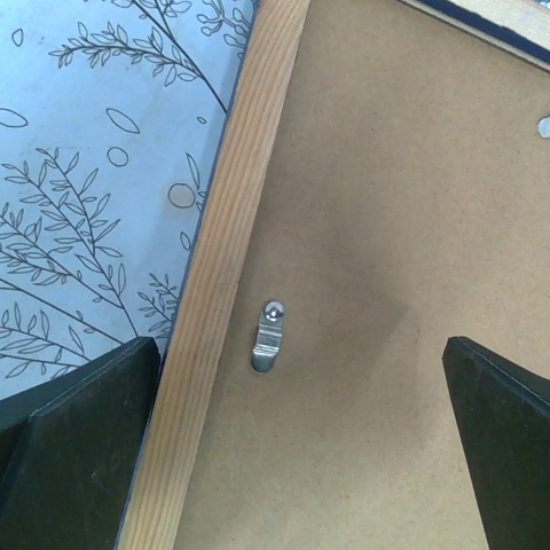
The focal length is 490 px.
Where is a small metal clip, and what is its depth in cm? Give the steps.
Location: (273, 314)
Edge pixels: (261, 373), (276, 301)
Apparent size = √((276 − 261)² + (373 − 301)²) = 74 px
True size ≈ 2.4 cm
Distance from the camera = focal length × true size ÷ apparent size = 490 × 2.4 ÷ 74 = 15.9 cm
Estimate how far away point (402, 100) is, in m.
0.175
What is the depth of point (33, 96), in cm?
14.5
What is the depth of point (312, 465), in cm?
16.4
